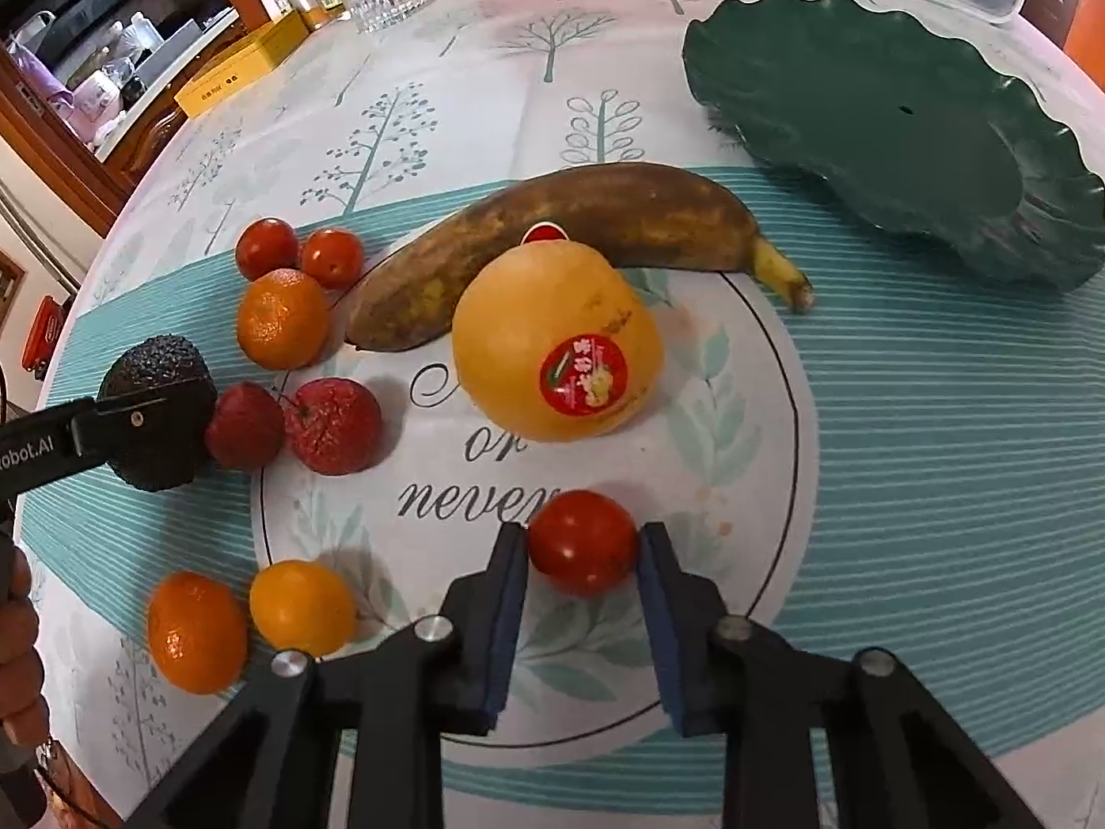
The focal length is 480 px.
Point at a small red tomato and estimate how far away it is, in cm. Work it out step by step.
Location: (581, 538)
Endpoints: (543, 506), (624, 577)
Apparent span = sqrt((624 - 543)^2 + (577 - 506)^2) = 108 px
Real span ≈ 2.7 cm
Distance = focal length * real span / apparent span = 480 * 2.7 / 108 = 12.0 cm
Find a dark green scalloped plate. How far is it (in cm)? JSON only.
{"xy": [942, 146], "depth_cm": 15.9}
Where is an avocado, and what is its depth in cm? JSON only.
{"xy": [172, 457], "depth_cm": 13.7}
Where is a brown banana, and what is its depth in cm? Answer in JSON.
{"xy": [643, 214], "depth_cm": 13.9}
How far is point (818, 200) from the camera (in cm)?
16.5
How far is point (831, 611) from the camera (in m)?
0.11
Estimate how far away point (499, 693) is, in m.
0.07
